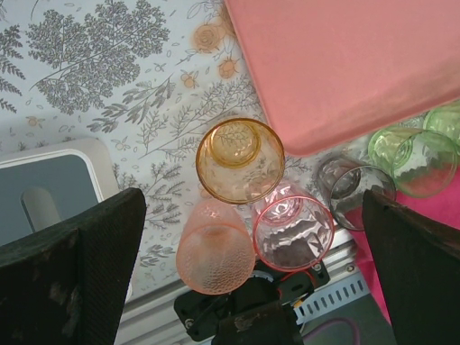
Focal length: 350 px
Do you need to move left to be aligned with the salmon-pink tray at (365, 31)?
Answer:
no
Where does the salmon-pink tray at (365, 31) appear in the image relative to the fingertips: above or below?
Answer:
Above.
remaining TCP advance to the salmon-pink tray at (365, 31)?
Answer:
About 11.1 inches.
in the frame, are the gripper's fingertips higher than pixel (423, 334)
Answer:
Yes.
